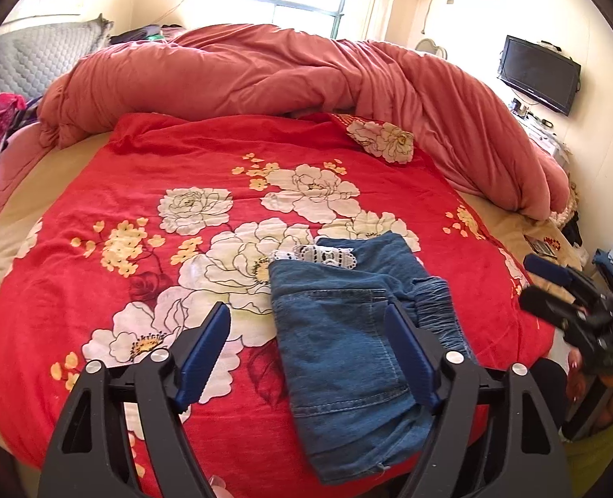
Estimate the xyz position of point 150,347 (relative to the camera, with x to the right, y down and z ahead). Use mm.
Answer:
(-134, 86, 173)

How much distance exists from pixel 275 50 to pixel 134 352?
0.720m

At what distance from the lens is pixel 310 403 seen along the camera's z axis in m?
0.144

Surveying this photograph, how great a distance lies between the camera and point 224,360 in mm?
182

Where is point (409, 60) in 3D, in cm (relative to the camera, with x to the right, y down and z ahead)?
(29.3, -53.1, 51.5)

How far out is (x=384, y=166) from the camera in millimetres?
500

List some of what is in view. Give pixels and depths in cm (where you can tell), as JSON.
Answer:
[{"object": "red floral blanket", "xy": [152, 277], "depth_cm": 23.0}, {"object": "television", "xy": [539, 81]}, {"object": "folded blue denim pants", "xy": [338, 342], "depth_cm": 17.7}, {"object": "heaped salmon-pink duvet", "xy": [306, 75], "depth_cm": 47.3}]

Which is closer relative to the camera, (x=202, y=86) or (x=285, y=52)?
(x=202, y=86)

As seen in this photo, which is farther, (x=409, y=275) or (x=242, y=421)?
(x=409, y=275)

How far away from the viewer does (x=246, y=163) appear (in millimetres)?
435

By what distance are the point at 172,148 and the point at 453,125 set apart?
0.661 meters

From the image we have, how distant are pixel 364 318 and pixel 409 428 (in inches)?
3.78

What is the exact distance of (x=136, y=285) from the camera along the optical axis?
0.219 meters

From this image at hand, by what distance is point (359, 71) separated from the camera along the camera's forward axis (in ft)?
1.608

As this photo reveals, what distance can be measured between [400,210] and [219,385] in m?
0.375

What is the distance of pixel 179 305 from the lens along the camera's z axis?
0.213 metres

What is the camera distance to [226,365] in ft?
0.586
